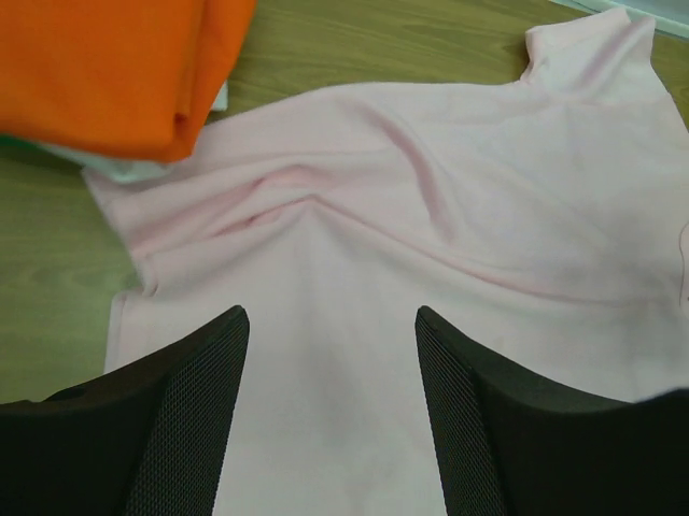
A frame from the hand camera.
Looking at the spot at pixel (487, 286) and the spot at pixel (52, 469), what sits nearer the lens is the spot at pixel (52, 469).
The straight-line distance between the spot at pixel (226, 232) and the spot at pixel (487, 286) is 21.0 centimetres.
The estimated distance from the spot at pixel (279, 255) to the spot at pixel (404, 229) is 10.0 centimetres.
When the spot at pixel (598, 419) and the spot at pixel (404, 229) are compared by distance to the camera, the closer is the spot at pixel (598, 419).
